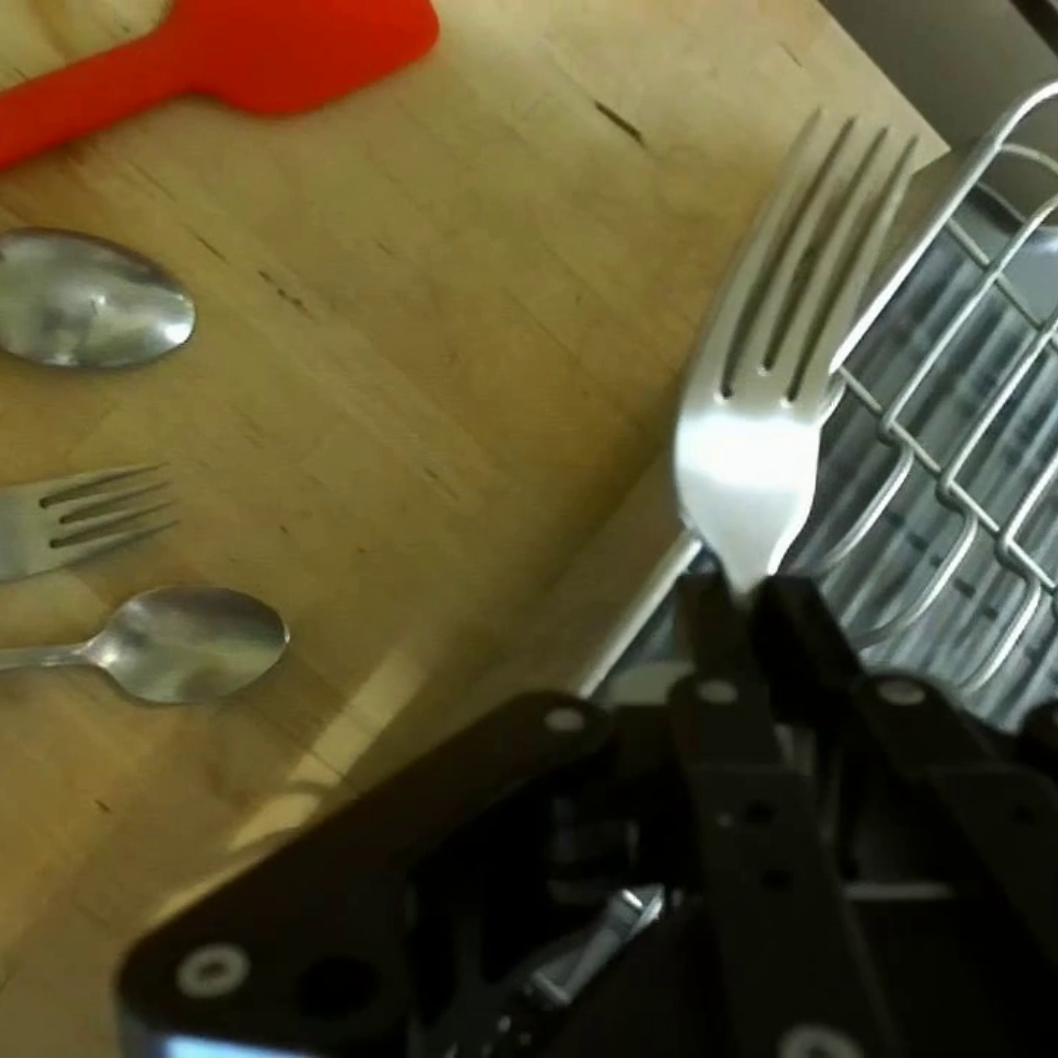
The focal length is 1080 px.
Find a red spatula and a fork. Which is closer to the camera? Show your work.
Red spatula: pixel (276, 56), depth ≈ 35.1 cm
Fork: pixel (760, 398), depth ≈ 16.3 cm
Comparison: 16.3 < 35.1
Answer: fork
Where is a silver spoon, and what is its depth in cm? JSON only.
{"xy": [191, 641], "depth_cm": 31.8}
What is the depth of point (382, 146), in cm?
36.5
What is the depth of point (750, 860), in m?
0.091
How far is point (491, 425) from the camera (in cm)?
36.9
